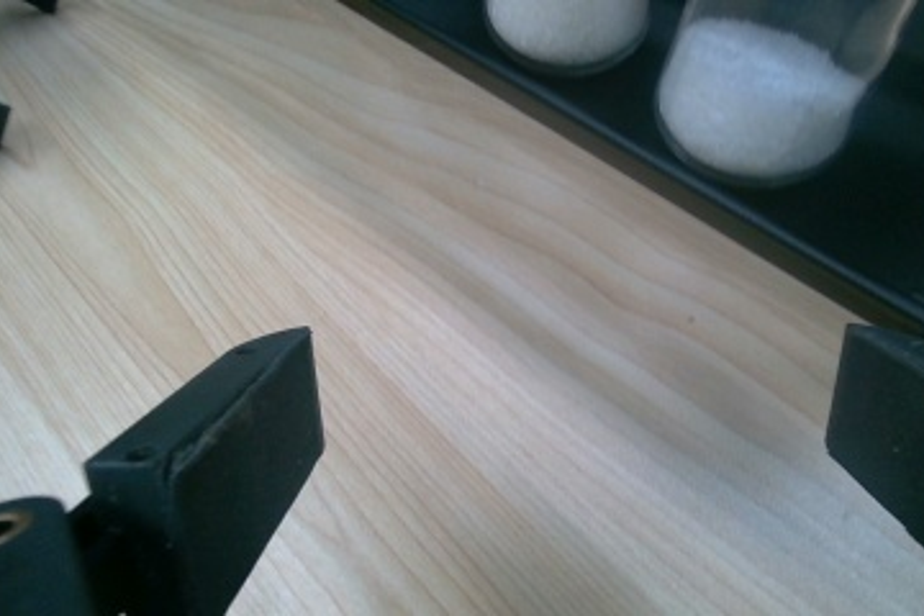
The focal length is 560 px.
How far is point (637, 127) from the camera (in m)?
0.20
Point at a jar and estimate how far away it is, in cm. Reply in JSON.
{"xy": [776, 62], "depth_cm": 15.3}
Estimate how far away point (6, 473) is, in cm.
14.6
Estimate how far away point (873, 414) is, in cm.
8.3
